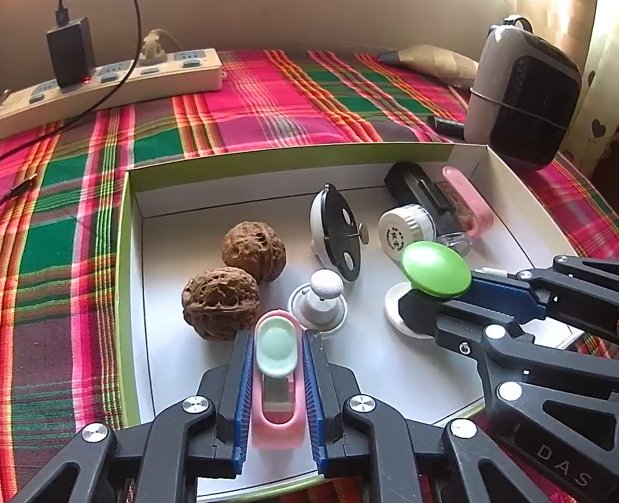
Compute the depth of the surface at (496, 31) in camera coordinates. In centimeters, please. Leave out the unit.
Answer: 20.1
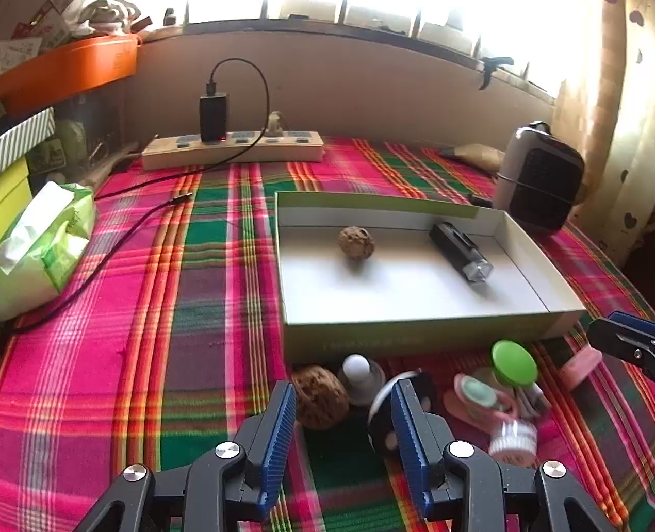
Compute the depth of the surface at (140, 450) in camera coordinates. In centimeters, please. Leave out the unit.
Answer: 11.9
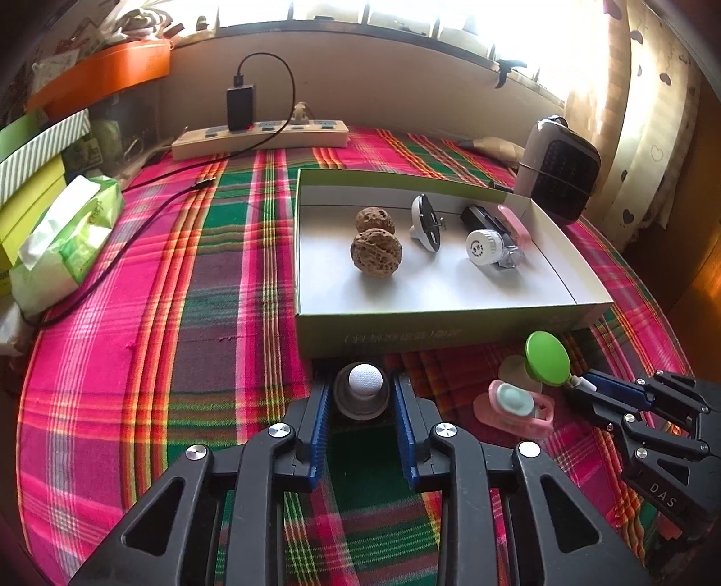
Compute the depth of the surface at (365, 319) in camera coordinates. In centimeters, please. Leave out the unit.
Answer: 11.3
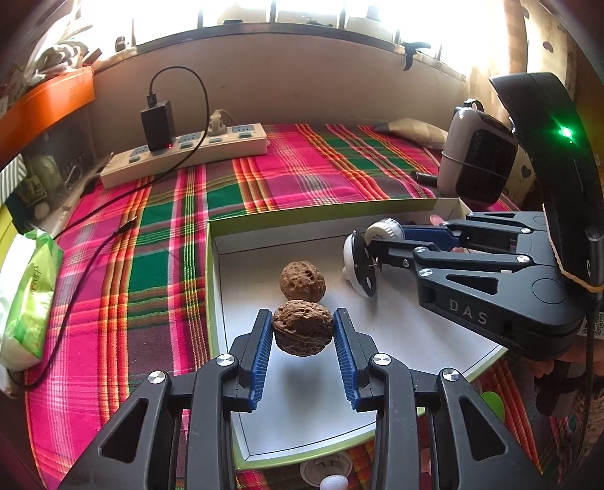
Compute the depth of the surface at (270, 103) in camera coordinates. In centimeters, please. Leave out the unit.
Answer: 38.1
